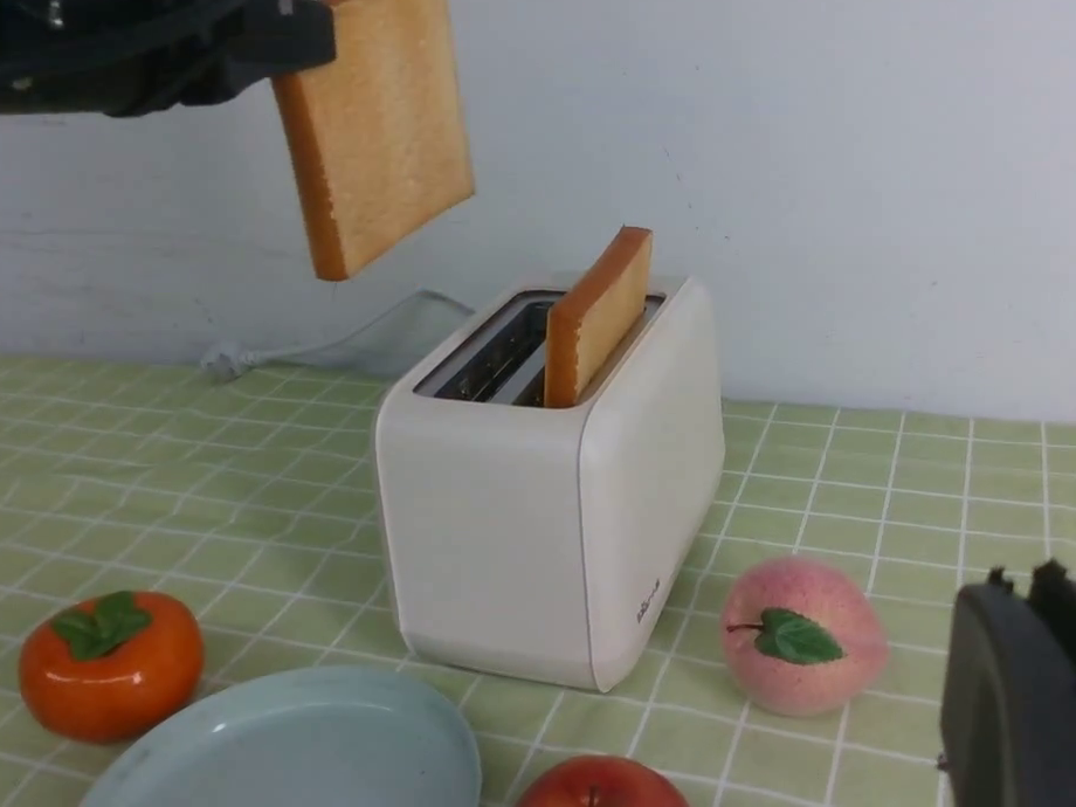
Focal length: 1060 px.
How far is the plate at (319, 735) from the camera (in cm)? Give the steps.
True size: about 17.0 cm
Opposite edges: (142, 736), (474, 736)
Size in pixels = 474 - 142 = 332 px
Distance from the camera = focal length * true size / size in pixels = 1060 * 17.0 / 332 = 54.3 cm
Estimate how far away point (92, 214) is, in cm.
100.4
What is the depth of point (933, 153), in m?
0.726
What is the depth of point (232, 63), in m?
0.344
